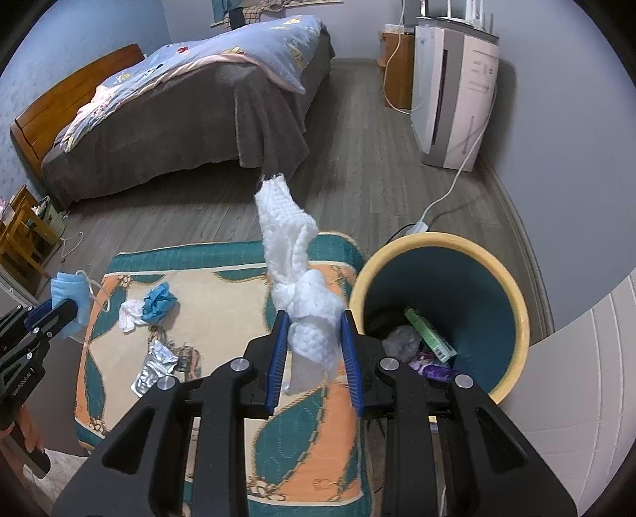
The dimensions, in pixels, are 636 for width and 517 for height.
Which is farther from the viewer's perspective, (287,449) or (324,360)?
(287,449)

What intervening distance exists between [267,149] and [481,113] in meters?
0.755

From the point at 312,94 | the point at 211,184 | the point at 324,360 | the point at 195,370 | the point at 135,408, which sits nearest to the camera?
the point at 135,408

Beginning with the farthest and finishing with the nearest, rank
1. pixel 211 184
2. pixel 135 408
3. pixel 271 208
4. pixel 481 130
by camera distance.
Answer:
pixel 211 184 > pixel 481 130 > pixel 271 208 > pixel 135 408

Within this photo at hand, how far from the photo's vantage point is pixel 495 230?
63.7 centimetres

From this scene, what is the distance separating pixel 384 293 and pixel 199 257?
30.8cm

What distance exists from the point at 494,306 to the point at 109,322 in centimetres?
67.0

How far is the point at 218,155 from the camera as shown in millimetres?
705

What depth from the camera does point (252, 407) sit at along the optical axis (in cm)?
6.2

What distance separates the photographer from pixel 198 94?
549mm

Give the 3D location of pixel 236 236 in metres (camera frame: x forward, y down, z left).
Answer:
(0.725, -0.073, 0.241)

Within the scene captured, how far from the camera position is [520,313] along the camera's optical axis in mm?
242

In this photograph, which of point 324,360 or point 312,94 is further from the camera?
point 312,94

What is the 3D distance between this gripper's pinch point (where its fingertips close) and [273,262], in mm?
42

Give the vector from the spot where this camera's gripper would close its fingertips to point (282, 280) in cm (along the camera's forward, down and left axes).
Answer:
(0.1, -2.5, 1.8)

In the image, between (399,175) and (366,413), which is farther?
(399,175)

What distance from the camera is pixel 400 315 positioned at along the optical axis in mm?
438

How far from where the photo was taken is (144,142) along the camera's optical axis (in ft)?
2.270

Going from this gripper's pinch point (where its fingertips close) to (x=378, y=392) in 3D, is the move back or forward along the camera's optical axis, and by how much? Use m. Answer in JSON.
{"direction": "back", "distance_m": 0.062}

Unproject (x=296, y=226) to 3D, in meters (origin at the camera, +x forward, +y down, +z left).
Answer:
(0.133, -0.019, 0.010)

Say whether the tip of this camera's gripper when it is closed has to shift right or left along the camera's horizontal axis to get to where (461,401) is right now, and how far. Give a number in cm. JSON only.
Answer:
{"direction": "right", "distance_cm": 4.3}

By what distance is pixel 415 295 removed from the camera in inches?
16.38

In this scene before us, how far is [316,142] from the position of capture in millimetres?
1002

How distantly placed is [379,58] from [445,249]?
5.370 feet

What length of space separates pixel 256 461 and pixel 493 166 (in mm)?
1072

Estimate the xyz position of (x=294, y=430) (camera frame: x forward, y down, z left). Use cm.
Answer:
(22.5, 19.0, 2.3)

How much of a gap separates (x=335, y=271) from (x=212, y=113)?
619mm
